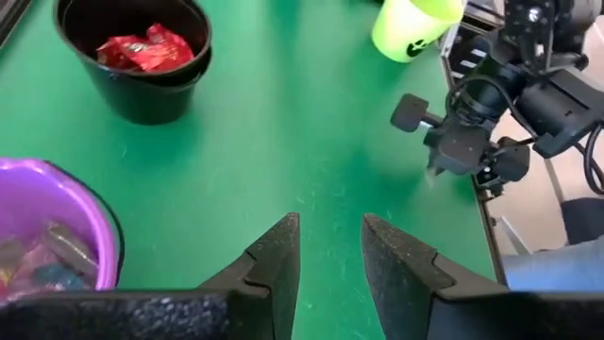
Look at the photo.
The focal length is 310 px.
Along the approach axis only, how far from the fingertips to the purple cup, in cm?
11.2 cm.
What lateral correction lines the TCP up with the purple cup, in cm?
Left by 20.9 cm.
